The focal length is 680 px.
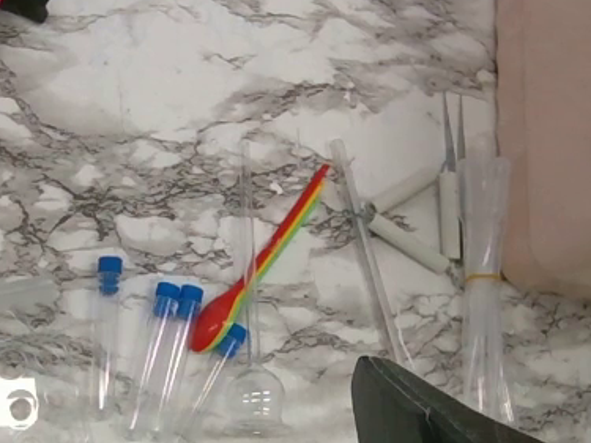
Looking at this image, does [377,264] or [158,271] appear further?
[377,264]

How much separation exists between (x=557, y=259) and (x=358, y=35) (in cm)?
19.6

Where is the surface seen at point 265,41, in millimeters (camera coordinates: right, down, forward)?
(-21, -114, 450)

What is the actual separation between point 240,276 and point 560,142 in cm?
19.3

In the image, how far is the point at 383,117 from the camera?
1.521 ft

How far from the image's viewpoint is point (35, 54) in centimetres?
38.8

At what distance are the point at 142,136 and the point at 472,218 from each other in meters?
0.21

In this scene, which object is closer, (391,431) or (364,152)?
(391,431)

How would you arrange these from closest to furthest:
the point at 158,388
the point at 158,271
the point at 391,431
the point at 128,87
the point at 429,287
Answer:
the point at 391,431 → the point at 158,388 → the point at 158,271 → the point at 128,87 → the point at 429,287

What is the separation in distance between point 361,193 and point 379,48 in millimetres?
110

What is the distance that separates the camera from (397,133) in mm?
463

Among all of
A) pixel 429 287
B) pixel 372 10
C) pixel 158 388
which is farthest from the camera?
pixel 372 10

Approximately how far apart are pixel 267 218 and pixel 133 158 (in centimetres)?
8.5

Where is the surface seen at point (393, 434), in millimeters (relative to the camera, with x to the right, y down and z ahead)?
(17, 38, 123)

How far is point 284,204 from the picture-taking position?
1.356 ft

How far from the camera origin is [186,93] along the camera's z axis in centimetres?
41.6

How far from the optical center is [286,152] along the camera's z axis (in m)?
0.43

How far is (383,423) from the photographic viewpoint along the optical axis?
12.8cm

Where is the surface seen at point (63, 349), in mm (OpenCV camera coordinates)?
(-119, 65, 335)

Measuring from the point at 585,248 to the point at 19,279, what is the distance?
29.0 centimetres

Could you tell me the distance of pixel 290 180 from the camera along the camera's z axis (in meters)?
0.42

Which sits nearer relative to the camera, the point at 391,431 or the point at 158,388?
the point at 391,431

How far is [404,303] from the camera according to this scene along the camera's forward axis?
42.0cm
